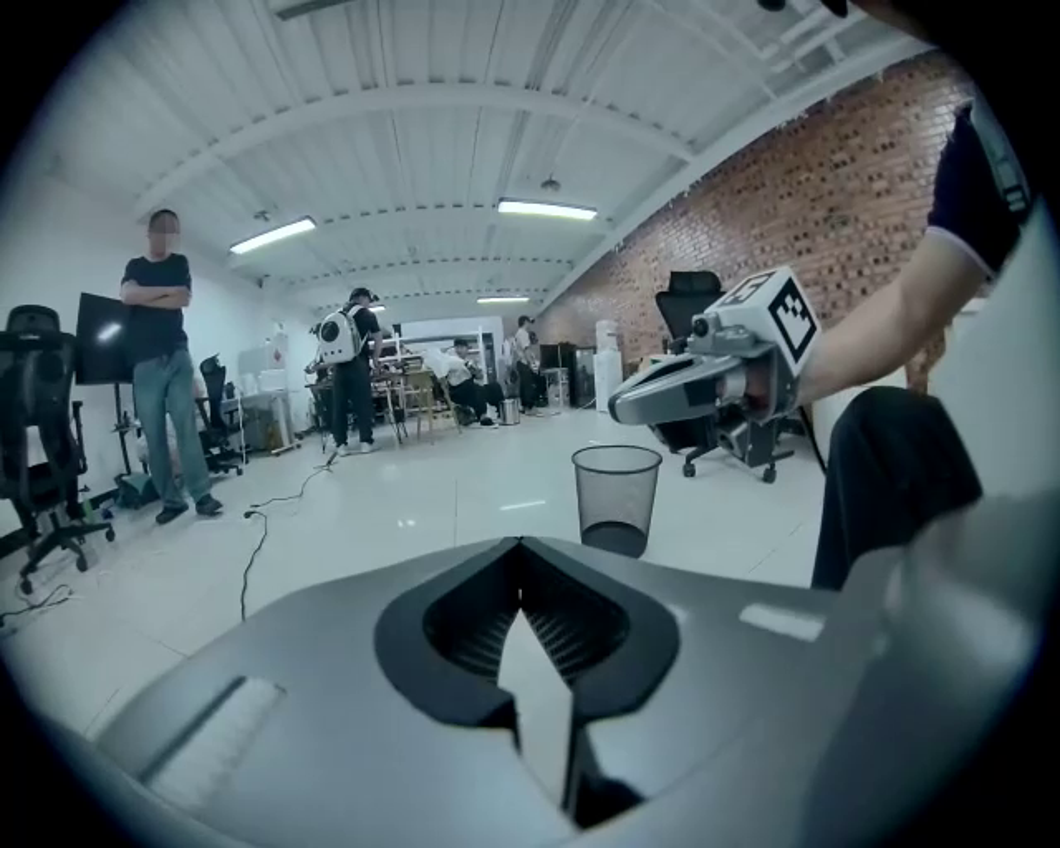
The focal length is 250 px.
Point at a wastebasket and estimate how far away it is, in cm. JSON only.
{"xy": [616, 477], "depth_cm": 52.7}
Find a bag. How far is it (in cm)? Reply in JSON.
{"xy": [340, 337], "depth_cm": 180.2}
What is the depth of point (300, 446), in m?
2.72
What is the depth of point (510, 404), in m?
3.08
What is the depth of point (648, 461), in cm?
61.0
